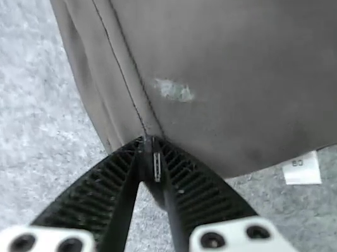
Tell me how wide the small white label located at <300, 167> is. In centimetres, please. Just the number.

1.8

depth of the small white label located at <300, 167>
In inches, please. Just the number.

5.7

